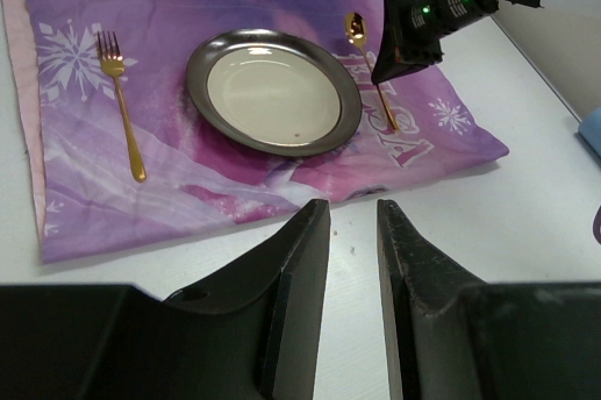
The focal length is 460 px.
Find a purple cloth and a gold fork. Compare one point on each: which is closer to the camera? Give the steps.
Purple cloth: at (208, 183), depth ≈ 47.4 cm
Gold fork: at (107, 49), depth ≈ 53.8 cm
Comparison: 47.4 < 53.8
Closer to the camera: purple cloth
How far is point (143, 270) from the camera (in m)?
0.410
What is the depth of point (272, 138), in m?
0.545
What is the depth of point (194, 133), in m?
0.513
